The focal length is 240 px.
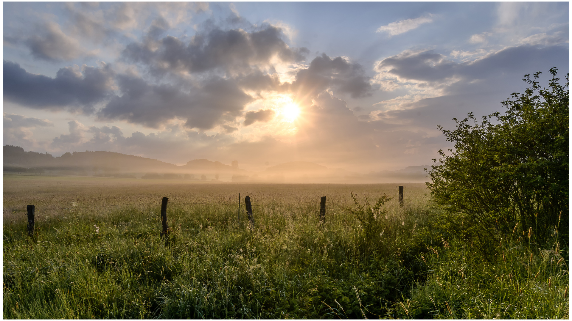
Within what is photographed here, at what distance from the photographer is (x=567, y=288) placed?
3.69 m

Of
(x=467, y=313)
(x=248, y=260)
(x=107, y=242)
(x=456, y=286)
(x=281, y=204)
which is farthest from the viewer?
(x=281, y=204)

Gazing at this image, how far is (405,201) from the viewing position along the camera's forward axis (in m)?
15.8

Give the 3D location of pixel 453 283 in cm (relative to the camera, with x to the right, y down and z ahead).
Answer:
(288, 213, 417)

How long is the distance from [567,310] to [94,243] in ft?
33.6

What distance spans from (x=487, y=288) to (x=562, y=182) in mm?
3127

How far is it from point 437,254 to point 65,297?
7031 millimetres

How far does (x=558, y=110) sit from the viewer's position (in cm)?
523

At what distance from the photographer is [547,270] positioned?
4500 mm

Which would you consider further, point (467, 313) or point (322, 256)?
point (322, 256)

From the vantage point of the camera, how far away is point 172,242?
22.7ft

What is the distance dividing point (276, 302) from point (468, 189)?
5100mm

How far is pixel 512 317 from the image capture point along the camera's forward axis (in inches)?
134

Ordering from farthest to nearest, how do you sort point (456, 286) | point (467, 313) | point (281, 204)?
point (281, 204) → point (456, 286) → point (467, 313)

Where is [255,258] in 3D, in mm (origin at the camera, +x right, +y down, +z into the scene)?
(-660, 2135, 5289)

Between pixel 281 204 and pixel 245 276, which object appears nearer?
pixel 245 276

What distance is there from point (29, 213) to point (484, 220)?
14.3 meters

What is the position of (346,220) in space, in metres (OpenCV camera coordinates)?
(2.36, 2.32, 9.41)

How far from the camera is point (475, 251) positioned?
5227 mm

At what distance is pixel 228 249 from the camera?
6.37 m

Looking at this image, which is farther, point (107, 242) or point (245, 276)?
point (107, 242)

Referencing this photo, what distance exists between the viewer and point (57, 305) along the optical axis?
14.0 ft

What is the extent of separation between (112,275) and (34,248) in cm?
394
